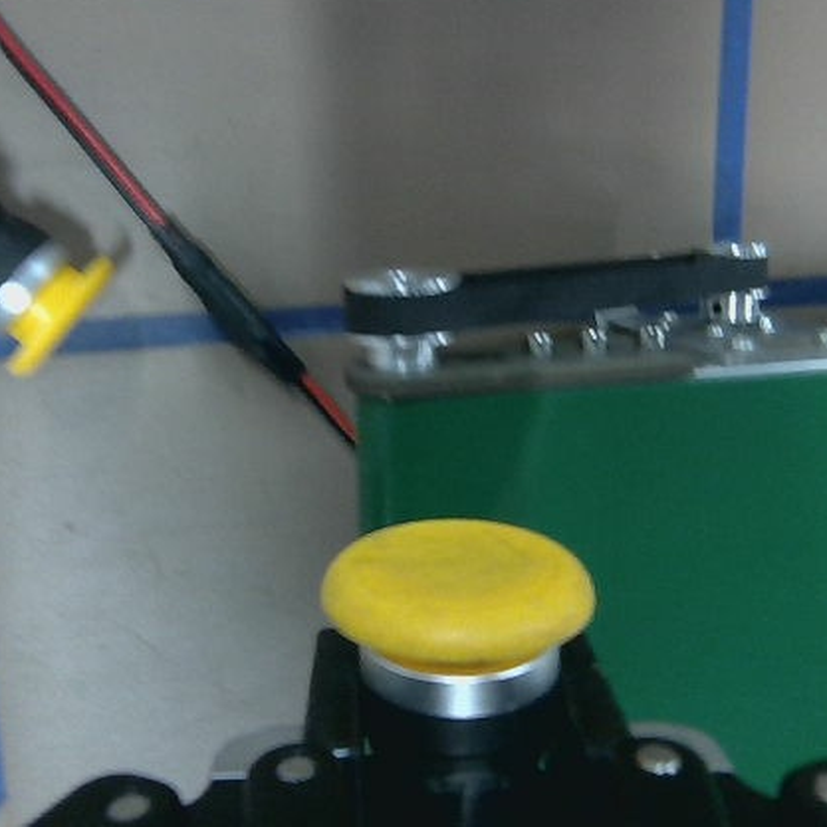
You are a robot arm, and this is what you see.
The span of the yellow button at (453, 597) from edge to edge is 1.5 inches.
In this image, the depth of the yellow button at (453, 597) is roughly 4.8 inches.
